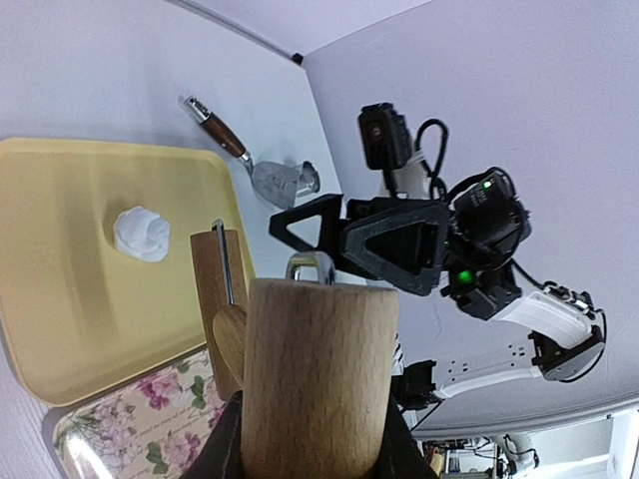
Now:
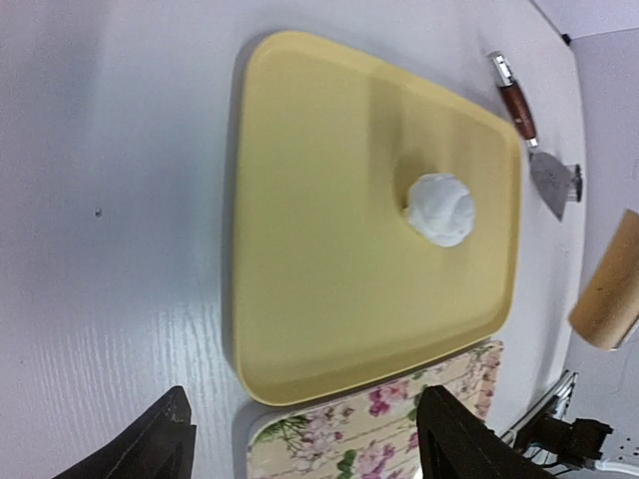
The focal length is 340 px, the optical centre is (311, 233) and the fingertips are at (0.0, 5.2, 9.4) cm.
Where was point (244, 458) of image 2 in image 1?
[56, 456]
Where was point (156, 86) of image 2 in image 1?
out of view
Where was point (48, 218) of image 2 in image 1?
out of view
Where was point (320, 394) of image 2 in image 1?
[91, 393]
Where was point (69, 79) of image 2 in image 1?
out of view
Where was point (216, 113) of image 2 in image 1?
out of view
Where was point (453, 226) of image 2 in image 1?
[151, 243]
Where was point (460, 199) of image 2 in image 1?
[152, 222]
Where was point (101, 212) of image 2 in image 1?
out of view
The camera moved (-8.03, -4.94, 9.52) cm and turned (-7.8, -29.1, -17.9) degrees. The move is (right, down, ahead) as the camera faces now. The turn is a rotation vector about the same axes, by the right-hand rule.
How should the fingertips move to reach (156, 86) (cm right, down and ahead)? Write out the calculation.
Match in image 1: out of view, so can't triangulate
Depth: about 15.1 cm
Right of the camera: about -7.9 cm
Down from the camera: about -7.5 cm
Offset = (right, down, depth) - fingertips = (-7.9, -7.5, 15.1) - (0.0, 5.2, 9.4) = (-7.9, -12.7, 5.7) cm
If I closed now, would that point be between the fingertips? no
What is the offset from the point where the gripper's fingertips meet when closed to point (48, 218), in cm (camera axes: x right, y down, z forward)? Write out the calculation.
Match in image 1: out of view, so can't triangulate
Depth: about 12.9 cm
Right of the camera: about -12.5 cm
Down from the camera: about -0.7 cm
Offset = (right, down, depth) - fingertips = (-12.5, -0.7, 12.9) - (0.0, 5.2, 9.4) = (-12.5, -5.9, 3.5) cm
If I closed now, would that point be between the fingertips? no
